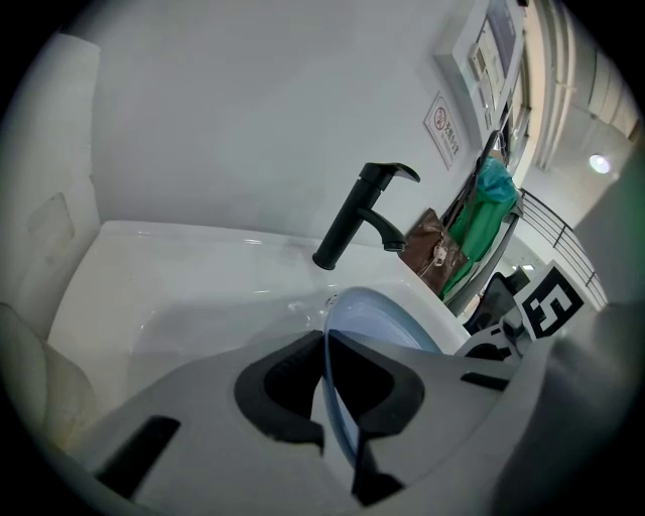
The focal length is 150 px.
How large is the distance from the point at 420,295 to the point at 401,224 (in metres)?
0.24

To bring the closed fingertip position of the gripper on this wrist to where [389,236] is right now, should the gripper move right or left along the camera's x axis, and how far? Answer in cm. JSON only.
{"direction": "right", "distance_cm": 6.6}

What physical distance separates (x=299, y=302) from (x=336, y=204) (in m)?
0.21

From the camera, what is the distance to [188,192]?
0.17m

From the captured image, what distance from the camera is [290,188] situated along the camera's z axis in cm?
25.0

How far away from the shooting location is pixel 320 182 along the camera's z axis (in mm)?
267

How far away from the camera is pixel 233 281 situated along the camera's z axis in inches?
6.49

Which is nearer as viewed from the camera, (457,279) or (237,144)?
(237,144)

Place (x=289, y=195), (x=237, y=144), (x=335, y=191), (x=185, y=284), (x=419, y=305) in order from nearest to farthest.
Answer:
(x=185, y=284)
(x=237, y=144)
(x=289, y=195)
(x=335, y=191)
(x=419, y=305)

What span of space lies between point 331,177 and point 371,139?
0.376 ft

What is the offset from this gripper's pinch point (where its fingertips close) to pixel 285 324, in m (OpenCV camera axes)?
(-0.056, 0.033, 0.077)

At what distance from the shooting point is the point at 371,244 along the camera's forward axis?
44.6cm

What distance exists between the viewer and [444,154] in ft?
1.14

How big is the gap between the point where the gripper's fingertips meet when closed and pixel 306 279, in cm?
12.4

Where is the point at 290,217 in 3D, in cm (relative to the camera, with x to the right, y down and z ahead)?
(-6.2, -7.9, 28.5)

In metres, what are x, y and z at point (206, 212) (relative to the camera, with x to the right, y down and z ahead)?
(-0.187, -0.074, 0.204)

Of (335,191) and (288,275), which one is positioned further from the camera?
(335,191)

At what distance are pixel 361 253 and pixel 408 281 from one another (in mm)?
173

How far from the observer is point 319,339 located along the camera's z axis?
0.10m

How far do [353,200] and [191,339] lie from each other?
0.25 metres

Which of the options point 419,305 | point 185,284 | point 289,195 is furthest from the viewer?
point 419,305

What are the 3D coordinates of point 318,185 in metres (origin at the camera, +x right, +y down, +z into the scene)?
(-0.007, -0.135, 0.269)

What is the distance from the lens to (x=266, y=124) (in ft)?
0.55

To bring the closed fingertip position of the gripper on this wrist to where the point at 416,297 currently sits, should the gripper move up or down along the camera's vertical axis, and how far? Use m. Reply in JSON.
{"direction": "down", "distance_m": 0.054}

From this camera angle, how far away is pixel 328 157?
0.789ft

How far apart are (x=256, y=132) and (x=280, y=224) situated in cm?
16.1

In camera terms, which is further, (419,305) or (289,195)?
(419,305)
